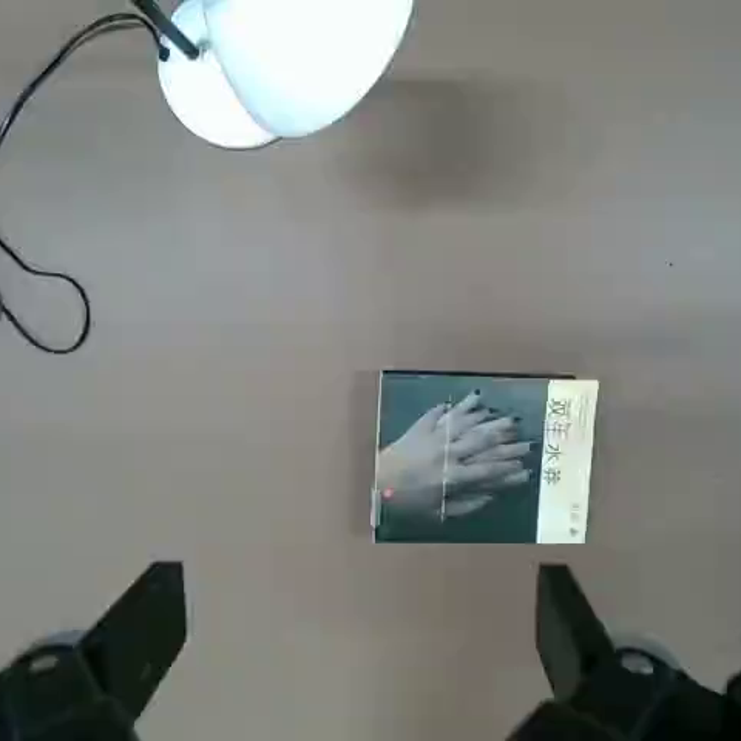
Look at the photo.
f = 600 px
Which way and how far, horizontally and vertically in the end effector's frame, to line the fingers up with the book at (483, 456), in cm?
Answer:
Right 8.4 centimeters / down 7.5 centimeters.
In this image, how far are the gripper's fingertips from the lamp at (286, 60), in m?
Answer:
Around 0.233 meters.
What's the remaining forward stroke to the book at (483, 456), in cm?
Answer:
Around 41.0 centimeters.
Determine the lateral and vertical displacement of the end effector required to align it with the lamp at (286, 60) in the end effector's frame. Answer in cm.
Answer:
Left 4.5 centimeters / up 18.1 centimeters.
